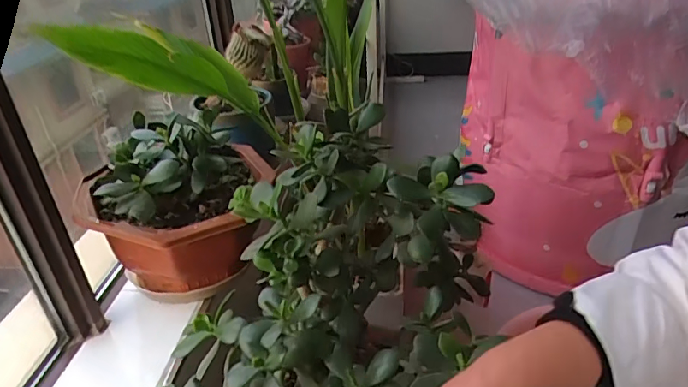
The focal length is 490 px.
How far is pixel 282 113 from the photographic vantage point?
114.5 centimetres

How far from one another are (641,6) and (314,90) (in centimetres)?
76.1

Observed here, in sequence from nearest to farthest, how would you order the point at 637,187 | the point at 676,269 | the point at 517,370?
the point at 517,370 → the point at 676,269 → the point at 637,187

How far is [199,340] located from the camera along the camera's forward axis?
0.56 metres

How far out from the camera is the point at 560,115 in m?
0.89

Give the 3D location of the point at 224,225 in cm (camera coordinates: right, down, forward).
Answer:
(-15.3, 4.1, 62.5)

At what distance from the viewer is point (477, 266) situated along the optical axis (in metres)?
0.83

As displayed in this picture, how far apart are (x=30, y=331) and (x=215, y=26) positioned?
0.77m

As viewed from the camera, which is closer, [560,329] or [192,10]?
[560,329]

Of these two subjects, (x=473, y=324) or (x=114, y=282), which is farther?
(x=473, y=324)

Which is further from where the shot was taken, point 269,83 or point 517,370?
point 269,83

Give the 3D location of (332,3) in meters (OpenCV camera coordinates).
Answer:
(-0.016, -0.265, 0.682)

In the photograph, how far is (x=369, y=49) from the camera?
1240 millimetres

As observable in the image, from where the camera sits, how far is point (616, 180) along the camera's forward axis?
900 mm

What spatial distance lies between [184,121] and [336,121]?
0.693 feet

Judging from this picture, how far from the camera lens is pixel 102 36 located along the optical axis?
0.54 meters

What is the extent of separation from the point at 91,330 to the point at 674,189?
991mm

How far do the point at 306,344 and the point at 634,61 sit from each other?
611 millimetres

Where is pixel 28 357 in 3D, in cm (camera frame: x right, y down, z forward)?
(-40.7, 21.2, 63.1)

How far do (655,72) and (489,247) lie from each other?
48.4 centimetres

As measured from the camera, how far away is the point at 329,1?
69.4cm

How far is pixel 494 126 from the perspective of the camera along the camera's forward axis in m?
1.00

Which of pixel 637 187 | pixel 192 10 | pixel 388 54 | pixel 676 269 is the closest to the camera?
pixel 676 269
